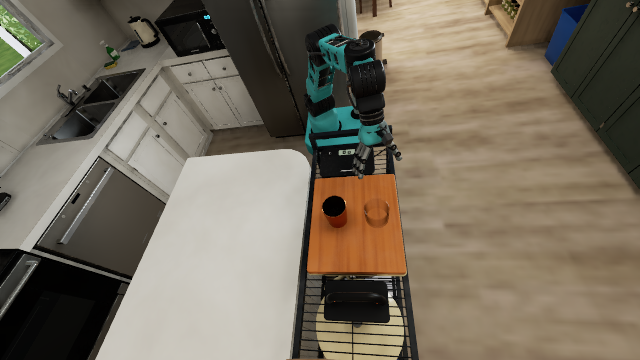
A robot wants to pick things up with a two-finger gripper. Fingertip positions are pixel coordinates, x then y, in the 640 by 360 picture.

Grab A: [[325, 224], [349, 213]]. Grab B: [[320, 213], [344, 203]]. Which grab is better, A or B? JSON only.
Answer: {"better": "A", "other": "misses"}

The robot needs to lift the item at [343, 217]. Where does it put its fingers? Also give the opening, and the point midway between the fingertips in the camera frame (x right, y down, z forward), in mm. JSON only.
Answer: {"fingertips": [[323, 225], [351, 214]], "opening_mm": 88, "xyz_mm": [52, 116, 745]}

